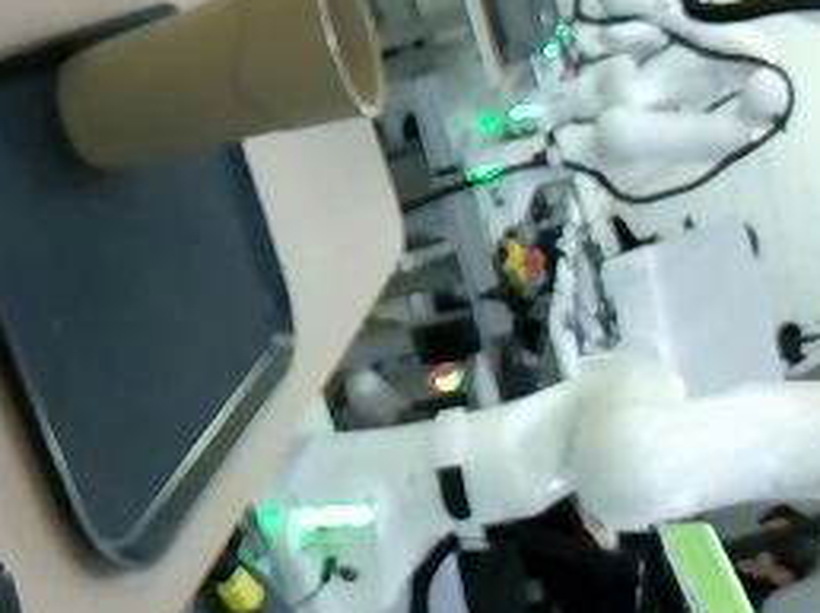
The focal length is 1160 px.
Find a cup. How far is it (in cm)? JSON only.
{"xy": [274, 55], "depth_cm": 55.7}
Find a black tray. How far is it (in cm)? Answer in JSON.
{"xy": [135, 303], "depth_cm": 63.7}
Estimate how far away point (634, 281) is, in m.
2.60
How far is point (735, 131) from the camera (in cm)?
242.7
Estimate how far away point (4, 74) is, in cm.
56.1
